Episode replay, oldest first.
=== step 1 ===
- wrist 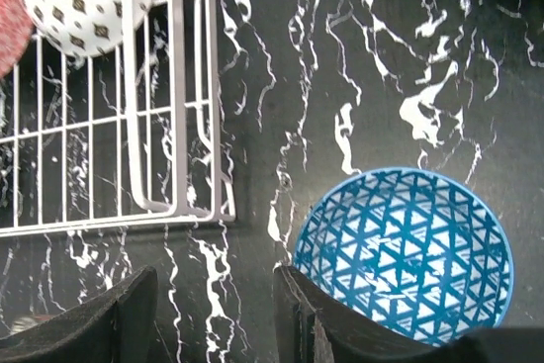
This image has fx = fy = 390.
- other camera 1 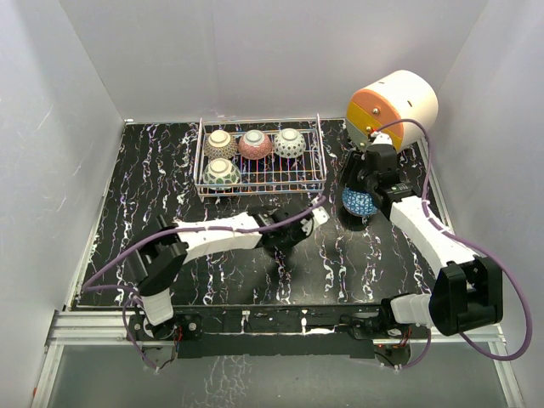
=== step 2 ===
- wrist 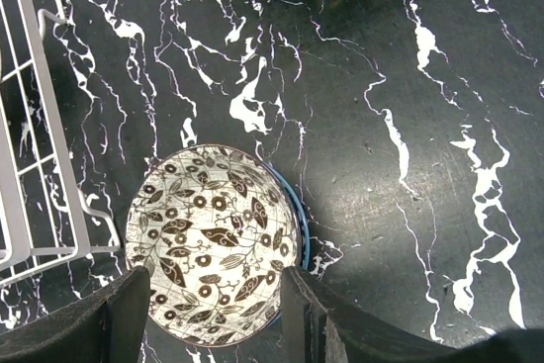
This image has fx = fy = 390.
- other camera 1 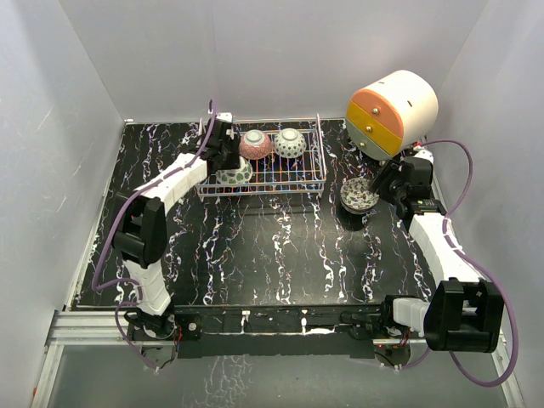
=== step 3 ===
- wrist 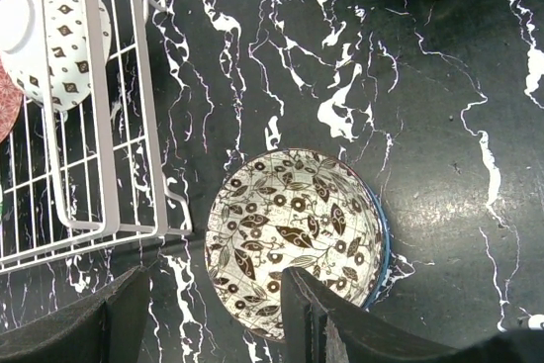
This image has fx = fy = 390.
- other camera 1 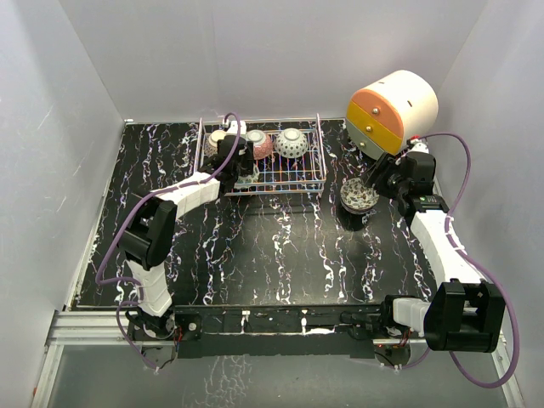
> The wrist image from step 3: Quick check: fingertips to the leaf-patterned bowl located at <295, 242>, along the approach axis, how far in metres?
approx. 0.088 m
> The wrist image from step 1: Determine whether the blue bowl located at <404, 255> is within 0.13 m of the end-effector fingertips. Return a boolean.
false
